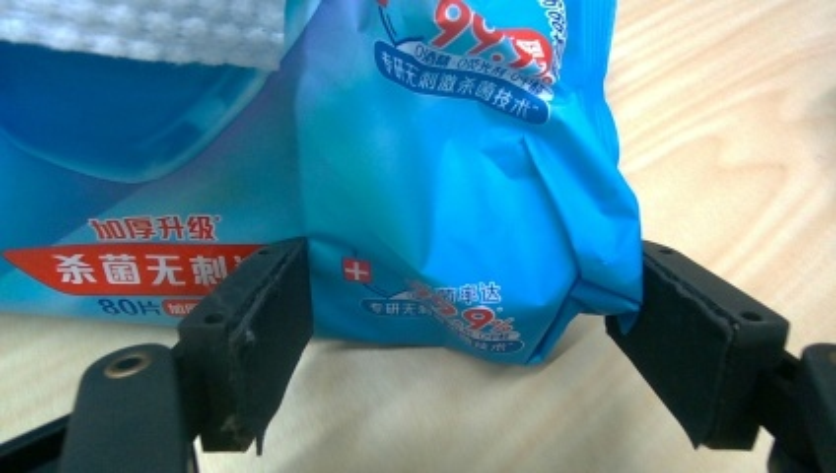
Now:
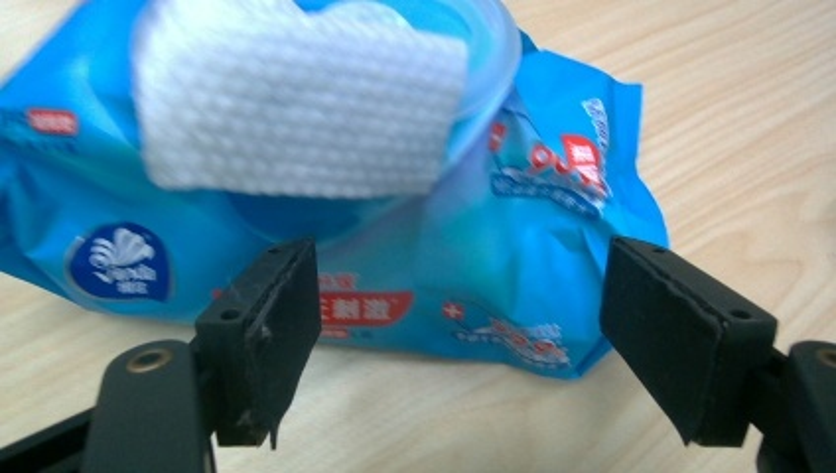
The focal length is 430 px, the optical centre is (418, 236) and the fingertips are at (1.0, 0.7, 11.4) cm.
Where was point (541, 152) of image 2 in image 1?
[451, 7]
